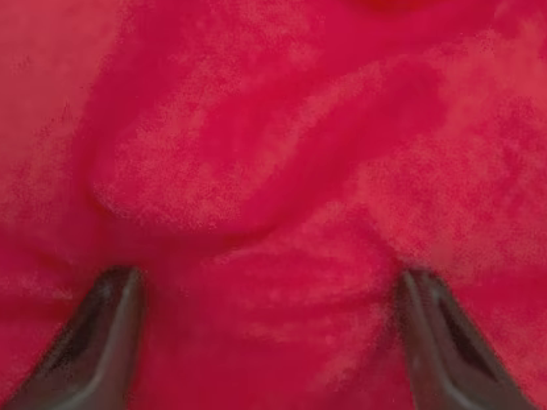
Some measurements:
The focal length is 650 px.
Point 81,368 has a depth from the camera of 3.1 inches.
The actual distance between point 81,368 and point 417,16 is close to 3.1 inches.
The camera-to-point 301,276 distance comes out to 3.8 inches.
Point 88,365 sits 3.2 inches from the camera.
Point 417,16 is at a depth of 4.4 inches.
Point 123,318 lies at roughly 3.5 inches from the camera.
